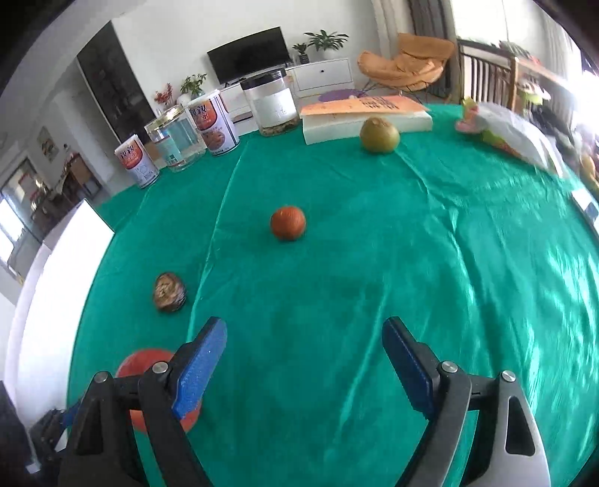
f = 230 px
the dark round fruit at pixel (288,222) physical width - 0.03 m.
